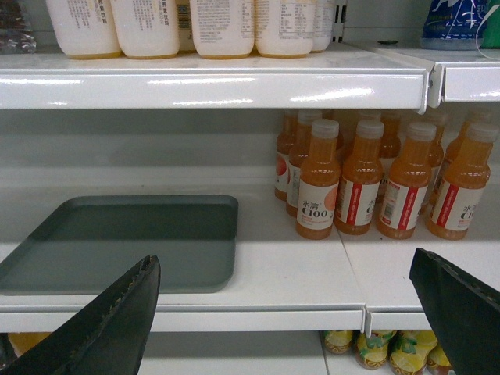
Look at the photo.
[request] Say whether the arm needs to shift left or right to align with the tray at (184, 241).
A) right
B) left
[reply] B)
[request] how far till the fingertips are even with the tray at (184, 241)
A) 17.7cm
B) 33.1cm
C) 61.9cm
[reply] B)
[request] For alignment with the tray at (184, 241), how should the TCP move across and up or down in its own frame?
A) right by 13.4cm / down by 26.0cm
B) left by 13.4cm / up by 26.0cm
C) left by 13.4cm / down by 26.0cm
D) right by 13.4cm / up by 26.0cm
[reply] C)
